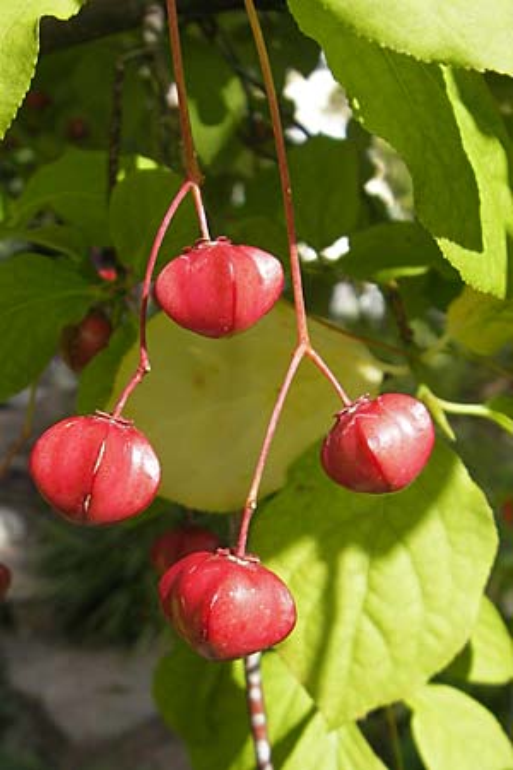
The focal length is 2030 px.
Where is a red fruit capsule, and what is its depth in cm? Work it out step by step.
Position in the image: (226, 604)
Opposite edges: (159, 584), (294, 623)
Size in the image = √((294 − 159)² + (623 − 584)²) = 141 px
True size ≈ 1.3 cm
Distance = focal length × true size / size in the image = 2030 × 1.3 / 141 = 18.7 cm
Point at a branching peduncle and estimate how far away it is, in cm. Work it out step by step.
Position in the image: (146, 298)
Opposite edges: (120, 416), (187, 180)
Size in the image = √((187 − 120)² + (416 − 180)²) = 245 px
True size ≈ 2.3 cm
Distance = focal length × true size / size in the image = 2030 × 2.3 / 245 = 19.1 cm
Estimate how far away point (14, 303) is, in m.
0.236
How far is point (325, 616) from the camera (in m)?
0.216
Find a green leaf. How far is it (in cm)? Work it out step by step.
Position in the image: (377, 579)
Opposite edges: (325, 716), (438, 445)
Size in the image = √((438 − 325)² + (716 − 445)²) = 294 px
True size ≈ 3.2 cm
Distance = focal length × true size / size in the image = 2030 × 3.2 / 294 = 22.1 cm
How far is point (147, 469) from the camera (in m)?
0.184
